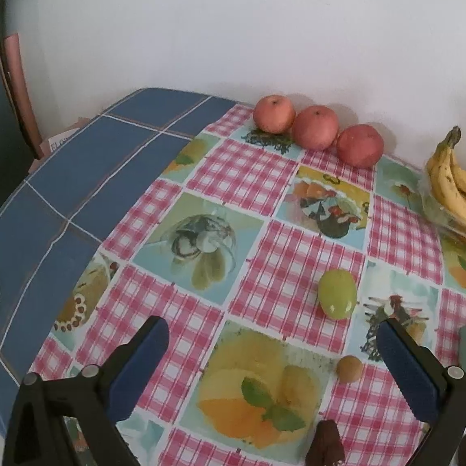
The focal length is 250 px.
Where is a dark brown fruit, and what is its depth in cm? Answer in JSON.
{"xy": [325, 449], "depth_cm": 15.0}
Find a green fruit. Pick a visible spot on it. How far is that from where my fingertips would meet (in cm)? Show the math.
Where the fingertips would meet: pixel (270, 309), depth ≈ 13.1 cm
Green fruit: pixel (338, 294), depth ≈ 22.3 cm
Ahead = object depth − fingertip depth = 22.3 − 13.1 = 9.2 cm
Right of the fingertips ≈ 6.3 cm
Down from the fingertips ≈ 1.2 cm
Straight-line distance = √(ahead² + right² + down²) = √(9.2² + 6.3² + 1.2²) = 11.2 cm
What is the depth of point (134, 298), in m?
0.223
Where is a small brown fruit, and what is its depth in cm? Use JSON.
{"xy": [348, 369], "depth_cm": 19.9}
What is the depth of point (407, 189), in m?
0.379
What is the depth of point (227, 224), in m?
0.287
